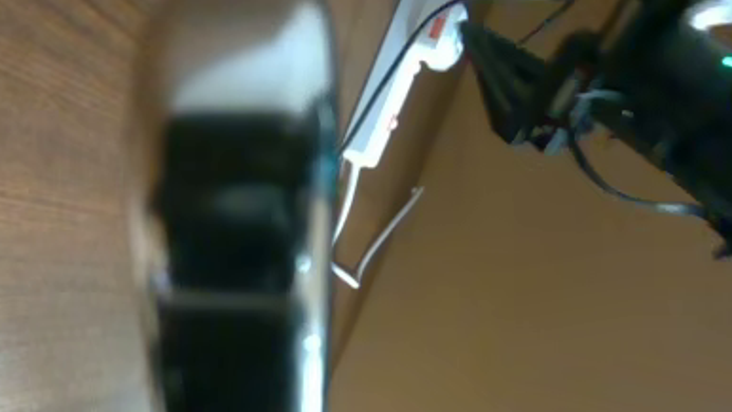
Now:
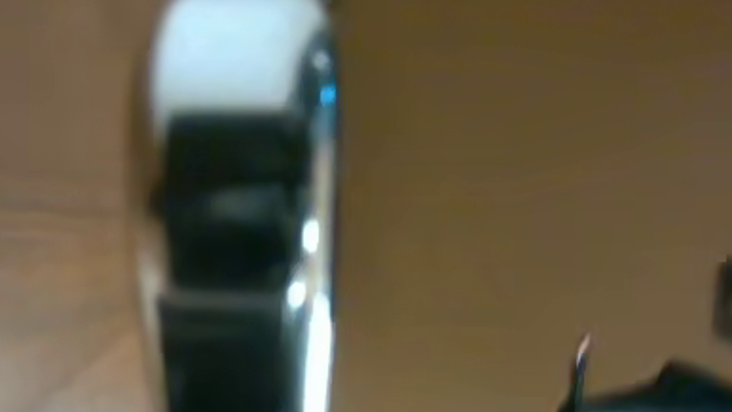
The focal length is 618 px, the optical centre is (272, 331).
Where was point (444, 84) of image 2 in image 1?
[599, 137]
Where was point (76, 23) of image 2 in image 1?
out of view
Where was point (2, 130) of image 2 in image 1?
out of view
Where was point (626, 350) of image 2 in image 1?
out of view
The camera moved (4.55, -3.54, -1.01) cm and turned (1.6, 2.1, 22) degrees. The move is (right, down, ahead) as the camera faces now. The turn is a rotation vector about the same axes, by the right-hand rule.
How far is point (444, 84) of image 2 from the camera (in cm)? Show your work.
Match in image 1: (599, 137)
Lens distortion: small
Without the rotation = (599, 137) rotated by (-1.6, -2.1, -22) degrees = (478, 57)
Shift in x = 478 - 444 = 34 px
Pixels from centre = 478 - 272 = 206 px
Depth = (focal length * move right - pixels from centre * move ahead) / shift = (618 * 4.55 - 206 * (-1.01)) / 34 = (2811.9 - (-208.06)) / 34 = 3019.96 / 34 = 88.8 cm
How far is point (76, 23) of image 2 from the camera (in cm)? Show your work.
Match in image 1: out of view, so can't triangulate
Depth by eye ≈ 37.9 cm
